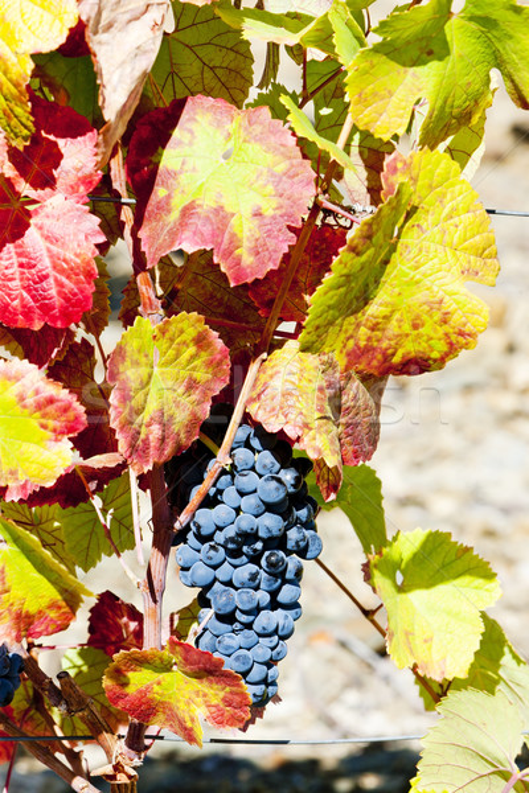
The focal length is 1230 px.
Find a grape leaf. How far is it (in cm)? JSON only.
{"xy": [409, 275], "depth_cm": 69.3}
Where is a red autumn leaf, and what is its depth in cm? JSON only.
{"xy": [224, 190], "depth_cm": 69.0}
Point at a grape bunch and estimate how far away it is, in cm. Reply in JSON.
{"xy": [250, 557], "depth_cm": 74.0}
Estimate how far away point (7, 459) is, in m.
0.688
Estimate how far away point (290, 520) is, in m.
0.745
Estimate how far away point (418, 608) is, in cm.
81.3
